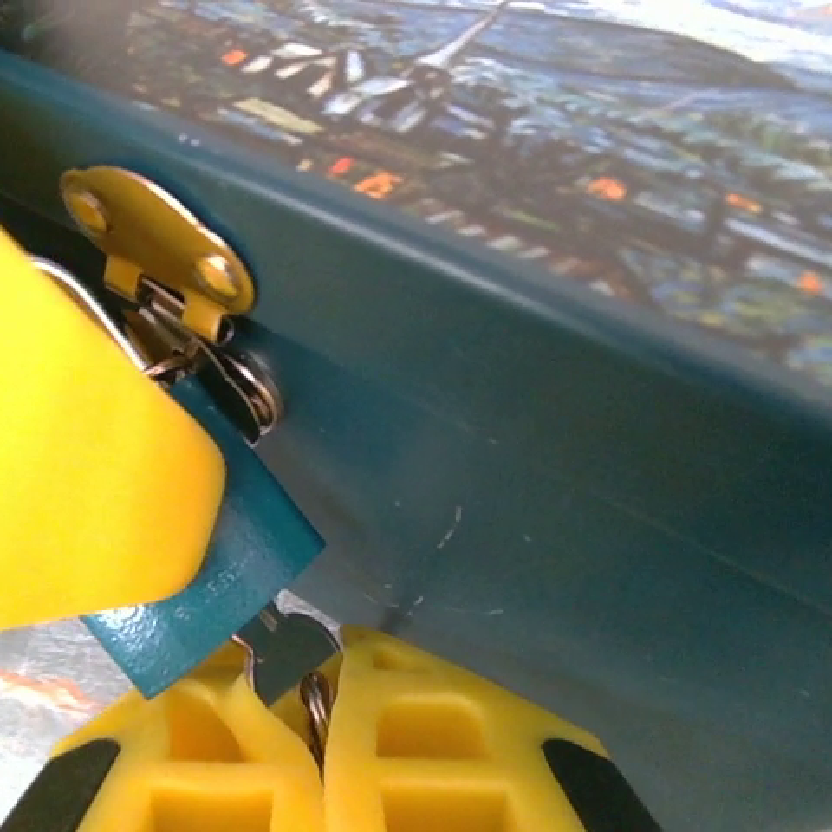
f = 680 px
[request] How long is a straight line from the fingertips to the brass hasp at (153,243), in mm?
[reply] approx. 61 millimetres
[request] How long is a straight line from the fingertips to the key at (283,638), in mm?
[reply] approx. 12 millimetres
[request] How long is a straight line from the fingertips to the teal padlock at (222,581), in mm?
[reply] approx. 30 millimetres
